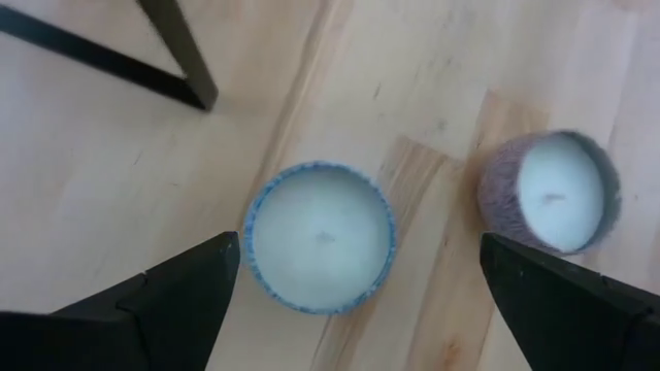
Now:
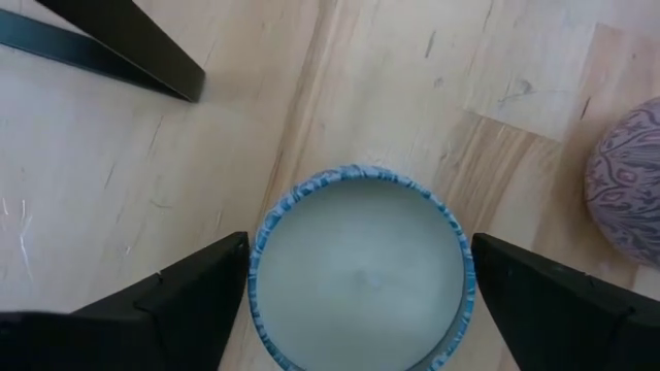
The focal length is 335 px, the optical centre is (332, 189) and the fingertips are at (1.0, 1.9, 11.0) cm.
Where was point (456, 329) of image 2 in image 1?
[383, 270]
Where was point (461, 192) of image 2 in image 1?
[394, 192]
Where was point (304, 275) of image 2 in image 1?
[283, 234]
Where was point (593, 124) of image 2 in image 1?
[485, 152]
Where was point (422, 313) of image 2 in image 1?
[361, 262]
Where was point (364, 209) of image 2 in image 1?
[326, 191]
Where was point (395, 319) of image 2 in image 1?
[344, 268]
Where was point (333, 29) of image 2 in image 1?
[310, 76]
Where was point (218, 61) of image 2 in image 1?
[228, 85]
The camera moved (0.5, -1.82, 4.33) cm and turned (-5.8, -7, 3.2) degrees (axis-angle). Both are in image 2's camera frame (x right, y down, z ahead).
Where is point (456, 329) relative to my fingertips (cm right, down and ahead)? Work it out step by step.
In image 1: (383, 270)
Lens distortion: small
With the camera's turn undone = (383, 270) rotated by (5.8, 7, -3.2) degrees = (428, 232)
Parallax in y = 232 - 329 = -97 px
Pixels from centre = 232 - 189 = 43 px
Depth = (focal length * move down - pixels from centre * move ahead) / parallax = (335 * (-1.82) - 43 * 4.33) / (-97) = (-609.7 - 186.19) / (-97) = -795.89 / (-97) = 8.2 cm
Right of the camera = (x - centre x) * depth / focal length = (456 - 332) * 8.2 / 335 = 3.0 cm
Down from the camera = (y - centre y) * depth / focal length = (329 - 189) * 8.2 / 335 = 3.4 cm
Offset = (right, down, depth) - fingertips = (3.0, 3.4, 8.2) - (1.0, 1.9, 11.0) = (2.0, 1.5, -2.8) cm
Between the fingers? maybe
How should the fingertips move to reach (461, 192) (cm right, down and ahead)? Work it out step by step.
In image 1: (394, 192)
Lens distortion: small
With the camera's turn undone = (394, 192) rotated by (5.8, 7, -3.2) degrees = (437, 153)
Parallax in y = 153 - 192 = -39 px
Pixels from centre = 153 - 189 = -36 px
Depth = (focal length * move down - pixels from centre * move ahead) / parallax = (335 * (-1.82) - (-36) * 4.33) / (-39) = (-609.7 - (-155.88)) / (-39) = -453.82 / (-39) = 11.6 cm
Right of the camera = (x - centre x) * depth / focal length = (461 - 332) * 11.6 / 335 = 4.5 cm
Down from the camera = (y - centre y) * depth / focal length = (192 - 189) * 11.6 / 335 = 0.1 cm
Offset = (right, down, depth) - fingertips = (4.5, 0.1, 11.6) - (1.0, 1.9, 11.0) = (3.5, -1.8, 0.6) cm
Between the fingers? maybe
